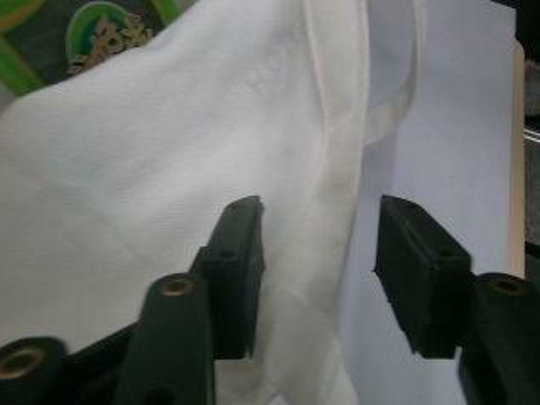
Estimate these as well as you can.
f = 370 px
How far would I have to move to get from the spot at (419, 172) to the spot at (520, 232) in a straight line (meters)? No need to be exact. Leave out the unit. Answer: 0.08
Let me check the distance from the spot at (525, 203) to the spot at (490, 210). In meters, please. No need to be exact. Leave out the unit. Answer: 1.01
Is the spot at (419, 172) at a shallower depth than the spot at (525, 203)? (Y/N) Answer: Y
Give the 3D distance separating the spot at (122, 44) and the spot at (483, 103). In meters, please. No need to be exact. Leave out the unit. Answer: 0.28
